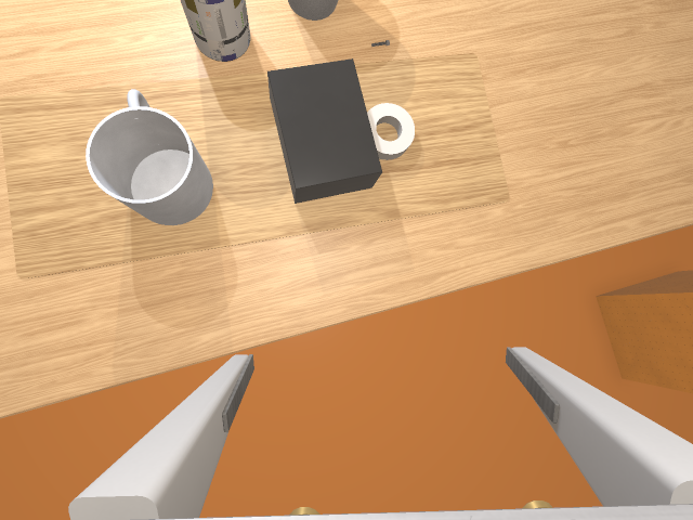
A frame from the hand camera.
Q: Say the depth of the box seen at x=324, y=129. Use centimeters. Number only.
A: 42.1
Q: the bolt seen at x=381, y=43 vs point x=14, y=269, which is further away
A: bolt seen at x=381, y=43
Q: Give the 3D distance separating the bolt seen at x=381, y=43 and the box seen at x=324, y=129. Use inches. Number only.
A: 6.8
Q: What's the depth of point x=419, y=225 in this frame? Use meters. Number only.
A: 0.486
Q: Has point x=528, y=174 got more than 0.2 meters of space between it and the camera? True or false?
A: True.
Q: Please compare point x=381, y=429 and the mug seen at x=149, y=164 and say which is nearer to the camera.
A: mug seen at x=149, y=164
